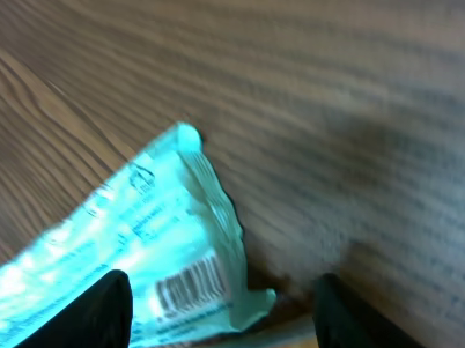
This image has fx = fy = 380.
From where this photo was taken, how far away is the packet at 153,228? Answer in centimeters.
13.6

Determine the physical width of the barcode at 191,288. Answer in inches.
0.5

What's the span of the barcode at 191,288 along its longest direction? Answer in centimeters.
2.4

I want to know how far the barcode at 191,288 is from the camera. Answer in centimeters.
13.0

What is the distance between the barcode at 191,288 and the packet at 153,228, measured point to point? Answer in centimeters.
2.5

